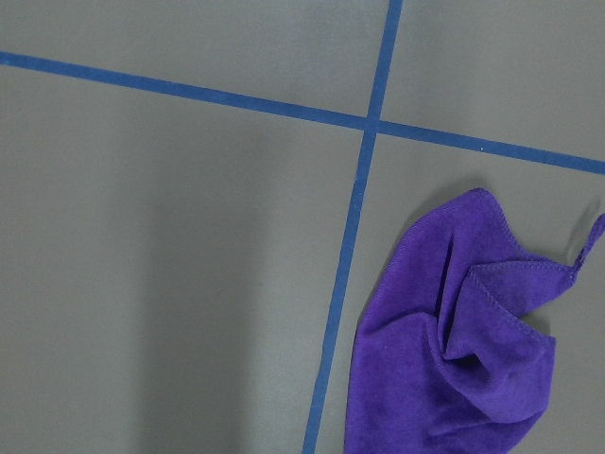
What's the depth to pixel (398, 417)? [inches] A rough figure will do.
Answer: 14 in
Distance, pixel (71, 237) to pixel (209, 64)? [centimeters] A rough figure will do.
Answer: 17 cm
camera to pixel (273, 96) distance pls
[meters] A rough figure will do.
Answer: 0.34 m
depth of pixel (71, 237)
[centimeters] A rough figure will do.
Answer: 34 cm
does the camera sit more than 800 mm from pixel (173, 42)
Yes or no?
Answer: no
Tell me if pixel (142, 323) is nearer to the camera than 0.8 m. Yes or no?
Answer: yes
